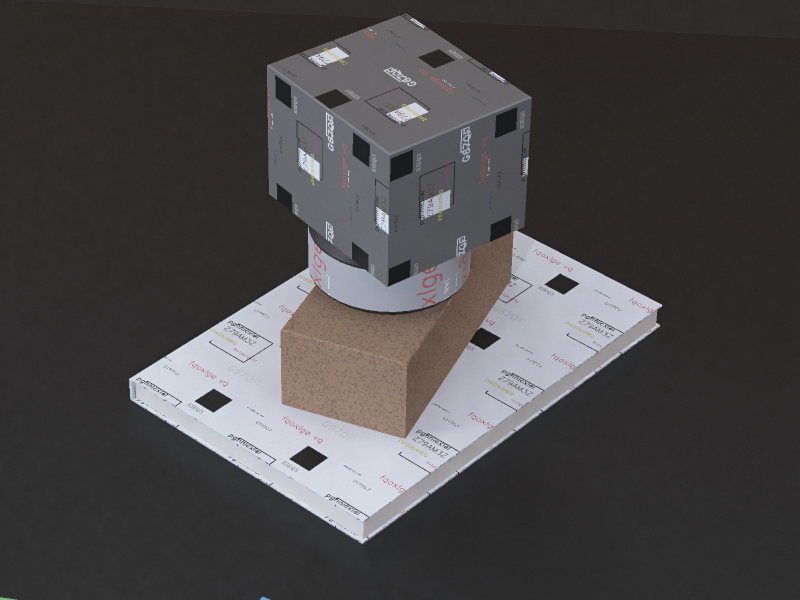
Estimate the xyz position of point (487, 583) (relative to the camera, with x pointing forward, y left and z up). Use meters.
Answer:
(1.227, -0.043, -0.139)

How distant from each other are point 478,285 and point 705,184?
0.227m

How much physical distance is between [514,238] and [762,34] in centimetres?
164.1

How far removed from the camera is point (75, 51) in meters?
1.622

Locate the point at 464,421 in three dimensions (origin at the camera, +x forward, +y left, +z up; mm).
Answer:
(1303, -33, -63)

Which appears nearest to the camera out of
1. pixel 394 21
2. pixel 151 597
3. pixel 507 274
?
pixel 151 597

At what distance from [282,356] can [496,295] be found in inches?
5.89

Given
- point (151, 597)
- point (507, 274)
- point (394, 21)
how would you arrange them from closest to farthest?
point (151, 597) < point (394, 21) < point (507, 274)

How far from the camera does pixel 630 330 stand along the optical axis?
137.5 centimetres

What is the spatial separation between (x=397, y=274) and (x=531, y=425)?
12.9cm

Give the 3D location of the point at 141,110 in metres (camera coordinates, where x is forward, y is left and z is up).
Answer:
(1.566, 0.161, 0.118)

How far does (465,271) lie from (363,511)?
144 mm

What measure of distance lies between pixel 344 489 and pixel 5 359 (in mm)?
222

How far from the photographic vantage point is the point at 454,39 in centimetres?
164.2

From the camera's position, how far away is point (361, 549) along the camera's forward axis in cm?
124.5

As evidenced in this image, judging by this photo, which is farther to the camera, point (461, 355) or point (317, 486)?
point (461, 355)

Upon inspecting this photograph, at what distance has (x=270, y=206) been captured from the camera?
58.43 inches

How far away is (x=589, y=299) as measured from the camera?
1.390 metres

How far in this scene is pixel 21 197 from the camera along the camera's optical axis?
4.879ft

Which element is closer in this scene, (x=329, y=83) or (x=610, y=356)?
(x=329, y=83)

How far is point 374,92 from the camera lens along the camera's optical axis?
124.9cm

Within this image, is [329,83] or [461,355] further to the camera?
[461,355]

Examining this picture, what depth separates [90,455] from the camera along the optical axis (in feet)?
4.262
